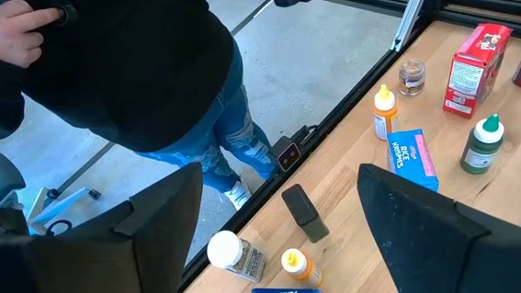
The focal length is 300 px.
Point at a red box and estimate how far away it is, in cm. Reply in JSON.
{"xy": [478, 58], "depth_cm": 38.5}
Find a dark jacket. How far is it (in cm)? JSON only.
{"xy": [126, 75], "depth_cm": 50.6}
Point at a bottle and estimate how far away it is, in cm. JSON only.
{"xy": [486, 136], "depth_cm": 35.6}
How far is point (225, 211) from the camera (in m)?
1.477
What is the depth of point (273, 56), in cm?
207.1
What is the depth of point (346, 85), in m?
1.686
